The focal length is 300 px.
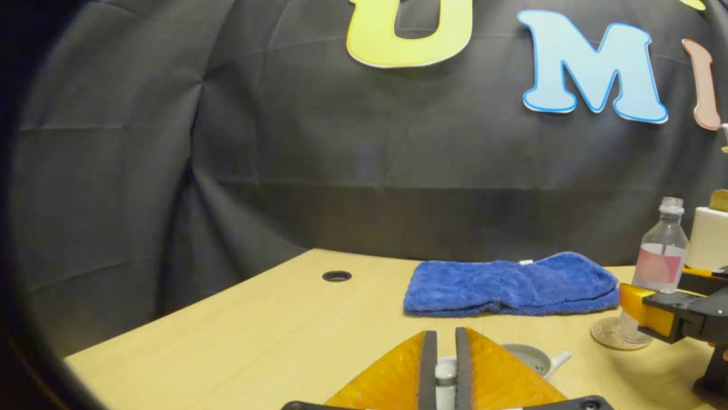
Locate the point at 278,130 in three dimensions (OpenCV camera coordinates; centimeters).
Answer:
(-22.0, -20.2, 68.5)

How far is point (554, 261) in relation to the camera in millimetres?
455

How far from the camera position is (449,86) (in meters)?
0.567

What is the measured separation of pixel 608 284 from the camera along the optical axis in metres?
0.319

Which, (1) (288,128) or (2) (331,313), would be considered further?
(1) (288,128)

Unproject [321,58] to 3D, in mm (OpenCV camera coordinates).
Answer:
(-129, -406, 643)

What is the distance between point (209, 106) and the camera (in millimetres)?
742

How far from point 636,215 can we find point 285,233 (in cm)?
88.0

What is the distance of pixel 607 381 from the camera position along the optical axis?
6.48 inches

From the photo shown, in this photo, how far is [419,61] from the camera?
570mm

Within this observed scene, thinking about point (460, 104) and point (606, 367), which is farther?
point (460, 104)

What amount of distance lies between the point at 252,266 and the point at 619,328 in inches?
33.26

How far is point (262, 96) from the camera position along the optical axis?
2.263ft

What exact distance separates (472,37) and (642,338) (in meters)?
0.744

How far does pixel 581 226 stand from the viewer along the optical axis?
0.506m

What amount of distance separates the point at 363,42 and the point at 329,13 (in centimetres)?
18.7

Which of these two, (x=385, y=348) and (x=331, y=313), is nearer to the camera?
(x=385, y=348)
